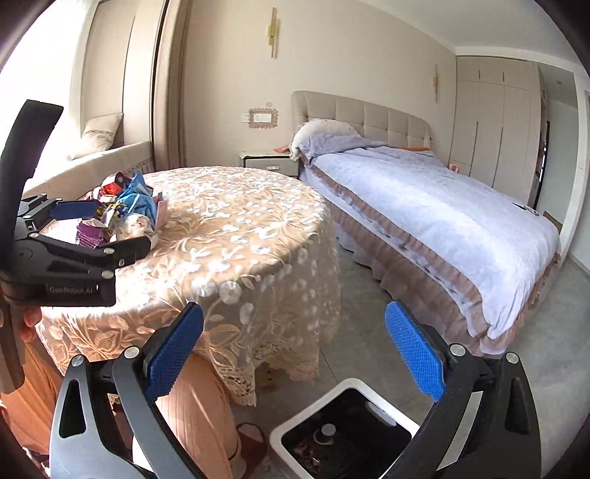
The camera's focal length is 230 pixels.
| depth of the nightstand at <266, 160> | 1.69m |
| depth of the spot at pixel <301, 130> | 1.70m |
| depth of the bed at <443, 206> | 0.68m |
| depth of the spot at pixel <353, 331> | 0.81m |
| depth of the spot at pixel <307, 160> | 1.68m |
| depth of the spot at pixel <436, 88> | 2.11m |
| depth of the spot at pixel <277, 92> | 1.77m |
